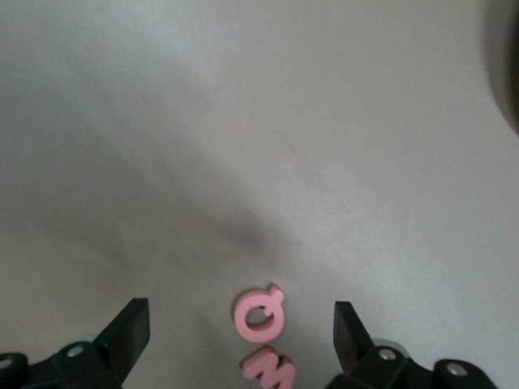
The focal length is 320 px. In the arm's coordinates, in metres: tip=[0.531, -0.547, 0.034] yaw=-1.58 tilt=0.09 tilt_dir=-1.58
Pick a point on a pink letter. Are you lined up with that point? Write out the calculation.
Pink letter: at (269, 300)
Spot straight below the gripper: (240, 289)
Offset right in the picture ≈ 0.018 m
Offset up in the picture ≈ -0.006 m
Picture right, in the arm's axes = (cos(yaw), sin(yaw)) = (cos(-1.58), sin(-1.58)) = (-0.009, -1.000)
Picture up, in the arm's axes = (-sin(yaw), cos(yaw)) = (1.000, -0.009)
Move = offset right · picture right + offset up · picture up = 0.018 · (-0.009, -1.000) + (-0.006) · (1.000, -0.009) = (-0.006, -0.018) m
Goal = tip + move = (0.531, -0.547) + (-0.006, -0.018) = (0.525, -0.565) m
Distance to move = √((-0.006)² + (-0.018)²) = 0.019 m
Lined up (within 0.02 m)? 0.019 < 0.02, so yes
